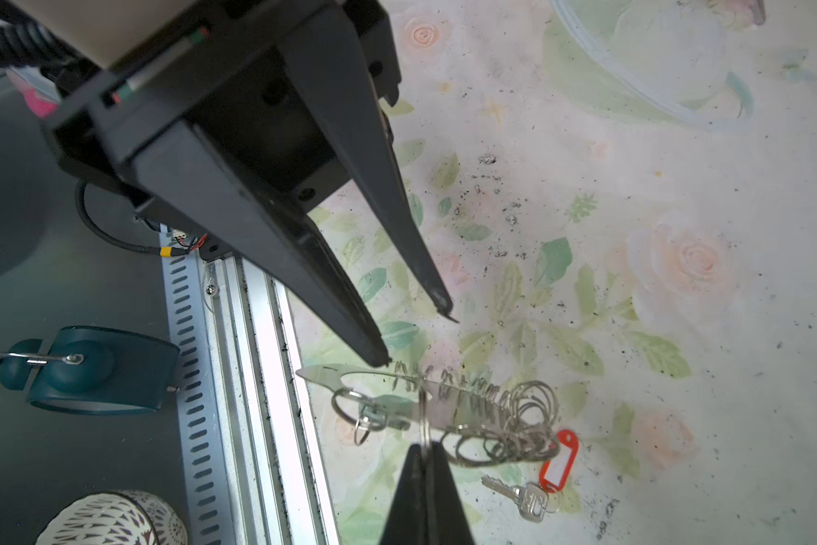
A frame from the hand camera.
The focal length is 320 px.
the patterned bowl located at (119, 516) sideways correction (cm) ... left 23.5
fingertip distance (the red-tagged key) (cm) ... 22.3
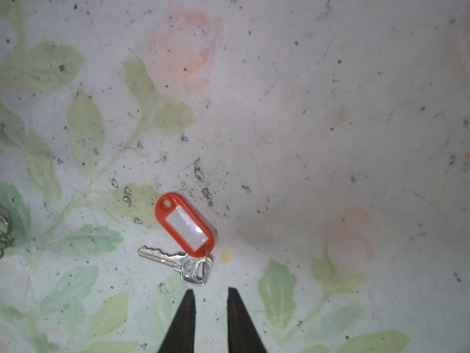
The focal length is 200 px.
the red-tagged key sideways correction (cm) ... left 2.2
